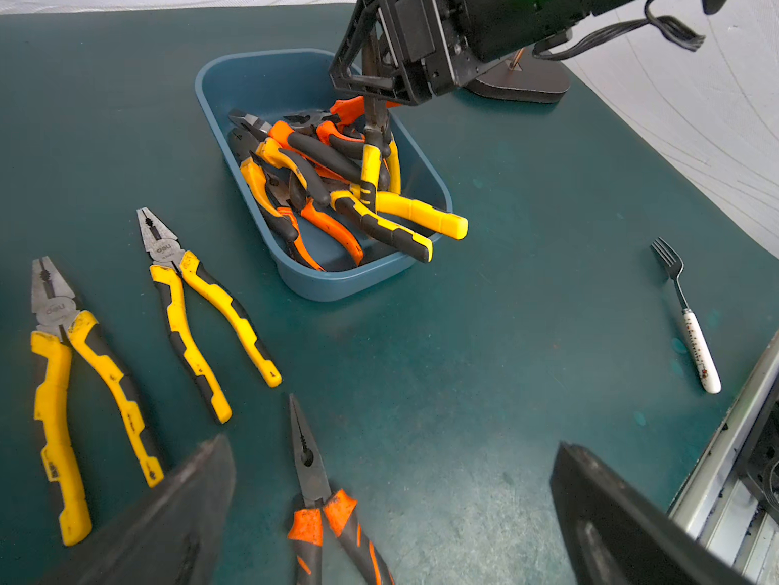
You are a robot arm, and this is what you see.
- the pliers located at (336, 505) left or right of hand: left
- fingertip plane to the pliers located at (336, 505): 7.0cm
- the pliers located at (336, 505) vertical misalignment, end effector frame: 13.7cm down
